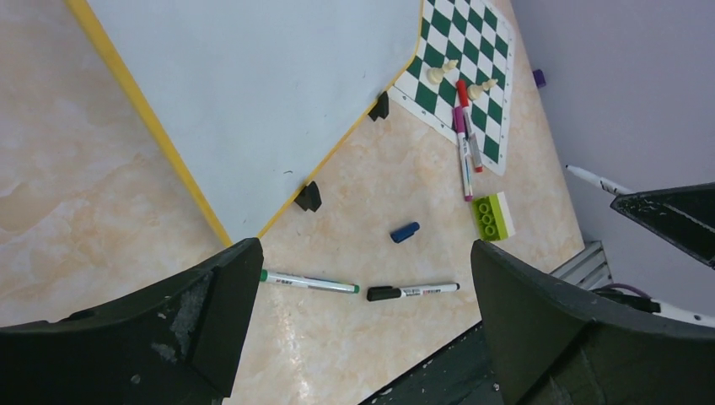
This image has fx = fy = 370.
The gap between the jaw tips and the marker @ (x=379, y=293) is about 24.9 cm.
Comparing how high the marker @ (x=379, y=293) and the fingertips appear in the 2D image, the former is lower.
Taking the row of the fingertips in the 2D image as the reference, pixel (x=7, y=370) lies below it.
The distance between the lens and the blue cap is 41.9 cm.
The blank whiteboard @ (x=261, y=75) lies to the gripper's left.
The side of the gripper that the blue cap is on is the right.
